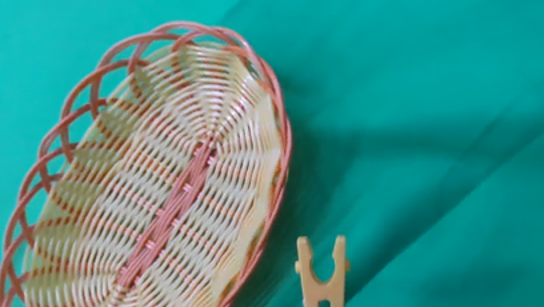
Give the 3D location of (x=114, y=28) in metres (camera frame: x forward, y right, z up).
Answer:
(0.399, -0.100, 0.079)

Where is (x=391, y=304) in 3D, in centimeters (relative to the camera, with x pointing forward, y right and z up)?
(30.3, 6.1, -7.8)

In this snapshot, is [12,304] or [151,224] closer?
[151,224]

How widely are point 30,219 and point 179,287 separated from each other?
0.112 metres

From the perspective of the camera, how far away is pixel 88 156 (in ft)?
1.218

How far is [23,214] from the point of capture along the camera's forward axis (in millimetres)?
366

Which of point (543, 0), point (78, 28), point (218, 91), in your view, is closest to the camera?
point (543, 0)

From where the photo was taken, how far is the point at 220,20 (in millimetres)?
366

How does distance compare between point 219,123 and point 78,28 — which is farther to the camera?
point 78,28

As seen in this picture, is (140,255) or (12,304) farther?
(12,304)

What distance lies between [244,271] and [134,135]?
117 millimetres

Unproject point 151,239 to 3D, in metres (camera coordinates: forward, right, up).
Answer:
(0.363, -0.070, -0.051)

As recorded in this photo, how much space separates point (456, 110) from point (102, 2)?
24.0cm

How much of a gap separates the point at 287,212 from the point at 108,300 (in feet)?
0.403

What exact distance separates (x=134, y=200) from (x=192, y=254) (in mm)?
51

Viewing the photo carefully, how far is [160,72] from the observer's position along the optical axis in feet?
1.164

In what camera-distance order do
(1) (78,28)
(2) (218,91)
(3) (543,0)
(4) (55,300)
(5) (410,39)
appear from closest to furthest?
(3) (543,0) < (5) (410,39) < (2) (218,91) < (4) (55,300) < (1) (78,28)

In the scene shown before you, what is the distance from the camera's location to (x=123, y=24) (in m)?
0.396

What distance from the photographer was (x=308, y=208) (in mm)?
328

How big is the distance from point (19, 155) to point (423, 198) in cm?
27.1

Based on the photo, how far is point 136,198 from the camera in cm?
36.9

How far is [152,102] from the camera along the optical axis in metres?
0.364

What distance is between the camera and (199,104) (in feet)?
1.167
